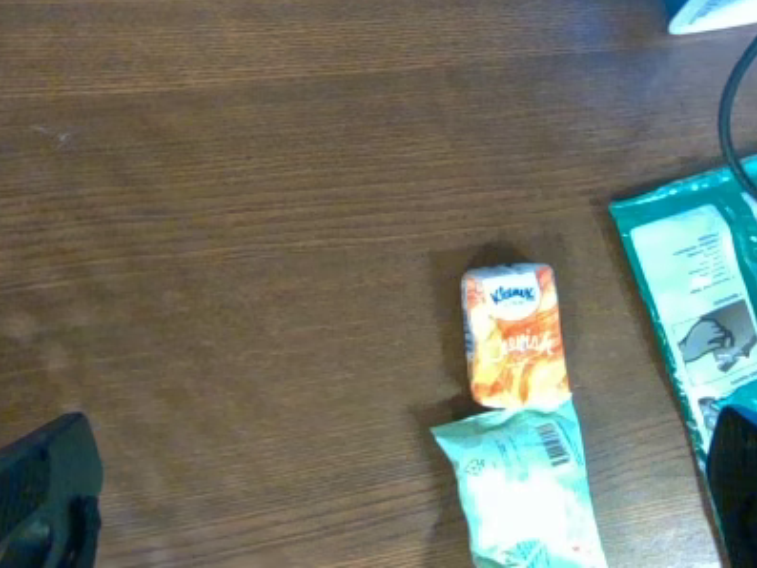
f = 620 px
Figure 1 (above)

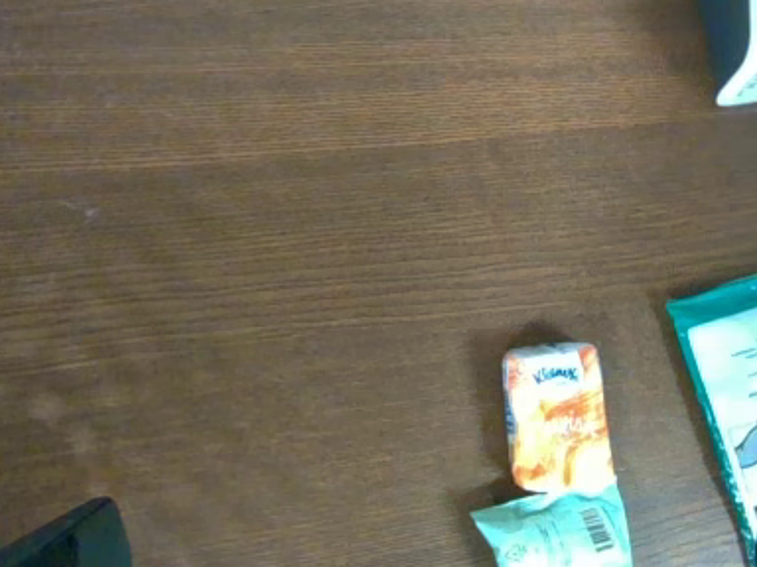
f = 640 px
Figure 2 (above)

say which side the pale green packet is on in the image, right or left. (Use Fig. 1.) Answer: Right.
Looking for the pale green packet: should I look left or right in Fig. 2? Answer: Right.
